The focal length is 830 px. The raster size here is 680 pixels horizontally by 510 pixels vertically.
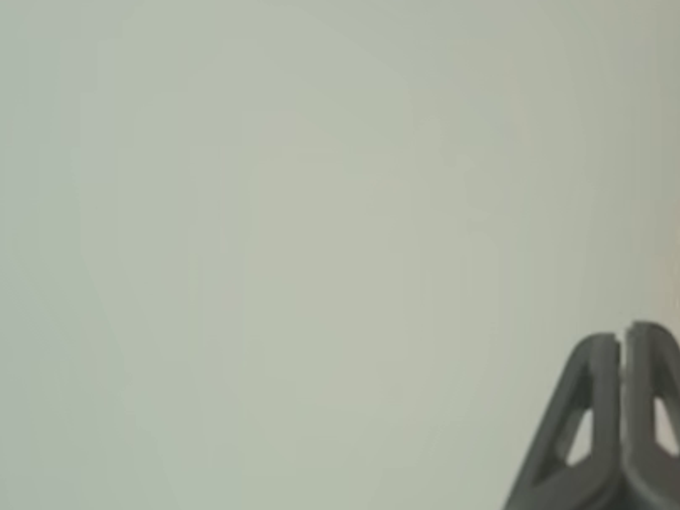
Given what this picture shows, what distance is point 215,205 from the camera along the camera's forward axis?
81.6 cm

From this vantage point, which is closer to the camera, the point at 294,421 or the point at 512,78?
the point at 512,78

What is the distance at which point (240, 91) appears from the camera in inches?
29.93

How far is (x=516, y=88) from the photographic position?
721mm

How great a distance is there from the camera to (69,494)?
0.988 m

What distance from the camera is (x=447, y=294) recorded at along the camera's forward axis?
82.9 cm

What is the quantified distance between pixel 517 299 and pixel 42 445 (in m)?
0.491

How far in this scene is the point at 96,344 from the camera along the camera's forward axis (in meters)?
0.896

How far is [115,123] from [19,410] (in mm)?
318

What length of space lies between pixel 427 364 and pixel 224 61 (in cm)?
35.0

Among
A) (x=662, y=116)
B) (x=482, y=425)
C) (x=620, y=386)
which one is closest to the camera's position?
(x=620, y=386)

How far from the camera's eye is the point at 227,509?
3.226 ft

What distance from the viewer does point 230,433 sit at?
0.933m

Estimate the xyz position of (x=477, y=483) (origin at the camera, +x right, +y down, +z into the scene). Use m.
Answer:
(0.150, 0.256, 0.937)

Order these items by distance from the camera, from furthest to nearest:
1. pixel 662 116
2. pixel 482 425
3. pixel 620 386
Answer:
pixel 482 425
pixel 662 116
pixel 620 386

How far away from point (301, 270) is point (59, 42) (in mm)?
273

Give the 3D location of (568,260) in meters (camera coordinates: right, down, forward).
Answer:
(0.217, 0.008, 0.795)

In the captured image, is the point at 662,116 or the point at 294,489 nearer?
the point at 662,116

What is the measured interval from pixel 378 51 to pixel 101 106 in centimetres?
23.4

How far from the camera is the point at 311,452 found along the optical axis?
36.84 inches

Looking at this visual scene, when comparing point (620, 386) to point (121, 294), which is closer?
point (620, 386)

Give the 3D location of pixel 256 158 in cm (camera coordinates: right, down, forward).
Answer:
(-6.9, -8.6, 78.9)

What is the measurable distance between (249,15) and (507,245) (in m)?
0.303
